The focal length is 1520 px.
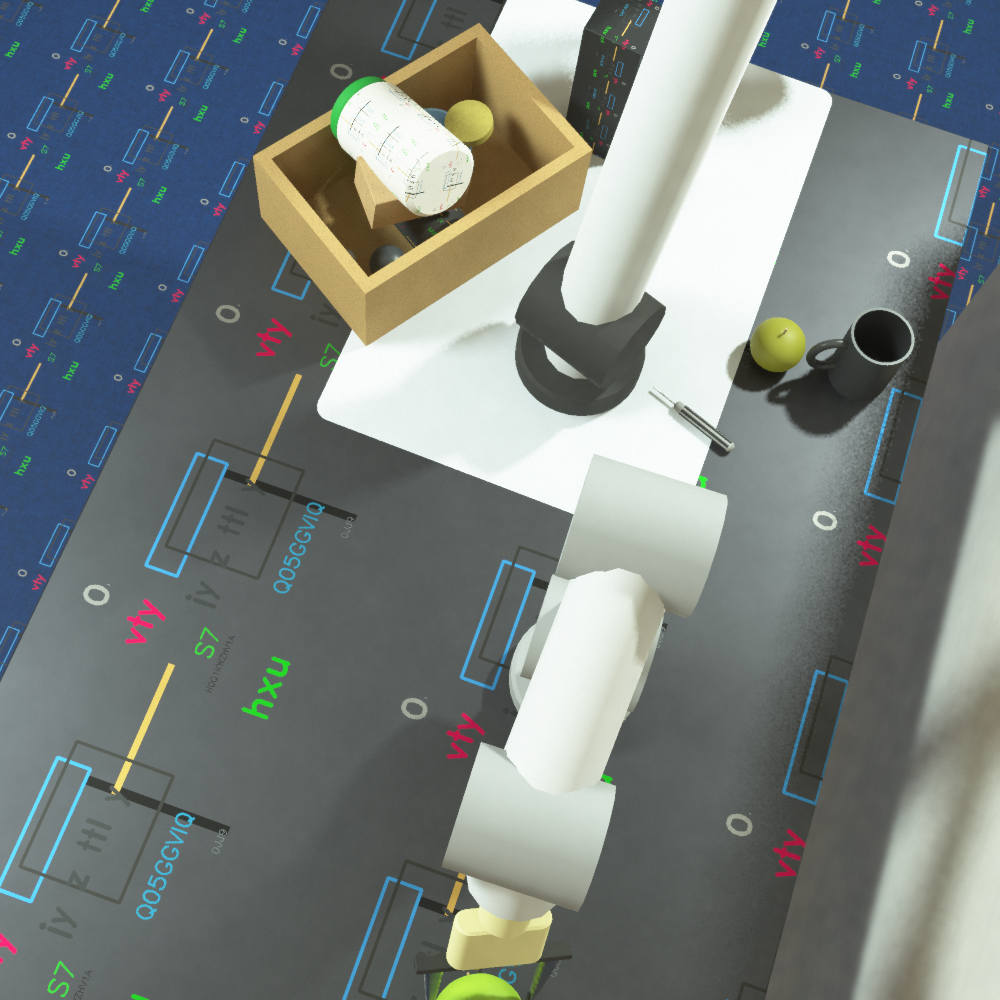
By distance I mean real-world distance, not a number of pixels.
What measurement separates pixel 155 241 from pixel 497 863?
5.377ft

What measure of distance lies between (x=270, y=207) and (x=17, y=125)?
1105 mm

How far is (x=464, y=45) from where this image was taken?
1.664 m

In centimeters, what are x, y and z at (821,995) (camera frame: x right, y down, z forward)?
(34.9, 53.8, 164.9)

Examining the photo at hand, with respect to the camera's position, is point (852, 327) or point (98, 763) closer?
point (98, 763)

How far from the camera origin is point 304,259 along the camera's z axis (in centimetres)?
165.8

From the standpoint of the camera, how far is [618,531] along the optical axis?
1130 millimetres

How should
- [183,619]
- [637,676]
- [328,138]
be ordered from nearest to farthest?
[637,676], [183,619], [328,138]

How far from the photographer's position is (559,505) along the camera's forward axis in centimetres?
160.7

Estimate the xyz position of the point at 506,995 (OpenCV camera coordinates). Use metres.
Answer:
(0.006, 0.428, 1.310)

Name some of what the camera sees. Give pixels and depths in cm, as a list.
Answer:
- cap [470,122]: 166.4 cm
- screwdriver [700,424]: 164.0 cm

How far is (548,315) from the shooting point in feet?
5.041

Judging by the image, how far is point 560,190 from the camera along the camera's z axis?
5.442 feet

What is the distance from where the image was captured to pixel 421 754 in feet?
4.931

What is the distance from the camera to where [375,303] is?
158.0cm

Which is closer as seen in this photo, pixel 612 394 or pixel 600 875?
pixel 600 875

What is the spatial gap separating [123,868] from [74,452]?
104.6cm

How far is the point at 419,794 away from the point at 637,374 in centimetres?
50.2
